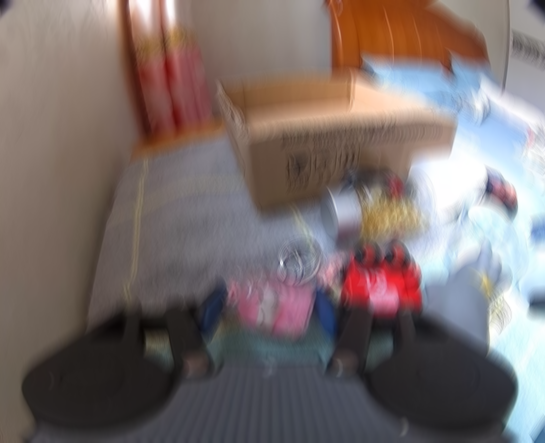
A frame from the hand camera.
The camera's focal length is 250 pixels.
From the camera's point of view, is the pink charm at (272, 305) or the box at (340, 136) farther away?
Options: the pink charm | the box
the box
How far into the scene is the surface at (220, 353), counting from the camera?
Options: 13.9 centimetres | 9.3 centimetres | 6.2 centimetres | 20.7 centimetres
13.9 centimetres
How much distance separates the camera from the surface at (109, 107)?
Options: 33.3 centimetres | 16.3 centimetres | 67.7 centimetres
33.3 centimetres
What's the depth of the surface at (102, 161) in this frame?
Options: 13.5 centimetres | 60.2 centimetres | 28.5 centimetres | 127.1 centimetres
28.5 centimetres
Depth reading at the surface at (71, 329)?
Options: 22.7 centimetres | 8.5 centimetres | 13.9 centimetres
13.9 centimetres
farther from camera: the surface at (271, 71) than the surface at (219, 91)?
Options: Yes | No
Yes
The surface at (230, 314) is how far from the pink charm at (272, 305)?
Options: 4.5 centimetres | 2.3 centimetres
4.5 centimetres
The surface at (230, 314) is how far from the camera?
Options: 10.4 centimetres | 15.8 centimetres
15.8 centimetres
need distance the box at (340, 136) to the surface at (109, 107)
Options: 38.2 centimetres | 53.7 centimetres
38.2 centimetres
